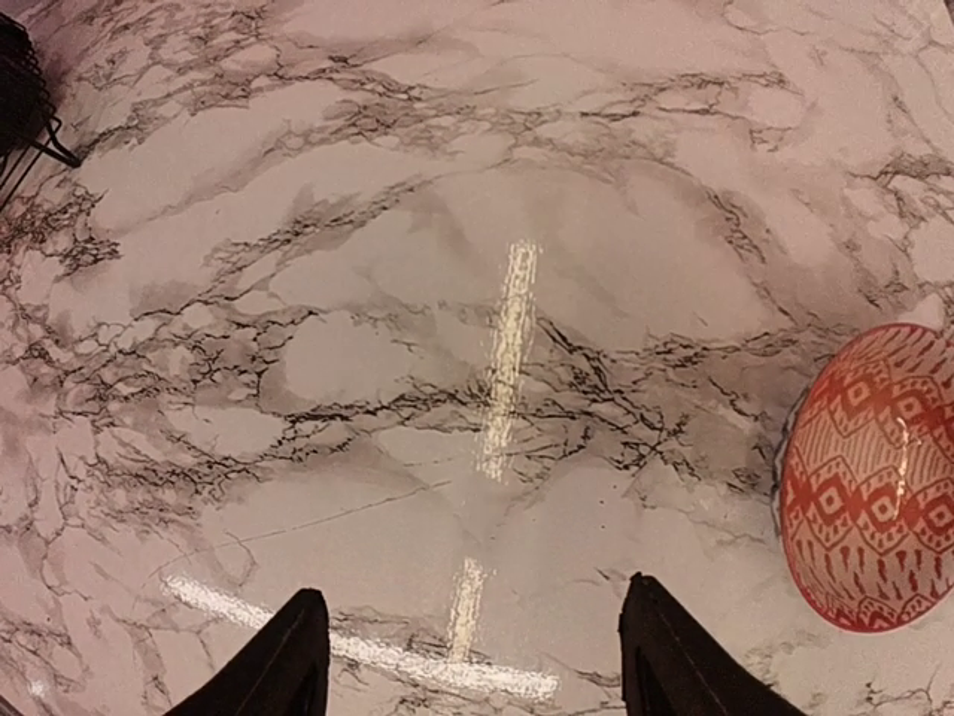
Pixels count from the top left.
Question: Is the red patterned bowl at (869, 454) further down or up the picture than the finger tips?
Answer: up

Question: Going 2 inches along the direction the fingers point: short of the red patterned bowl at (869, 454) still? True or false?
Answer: false

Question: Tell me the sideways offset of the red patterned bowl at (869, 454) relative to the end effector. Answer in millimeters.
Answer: right 109 millimeters

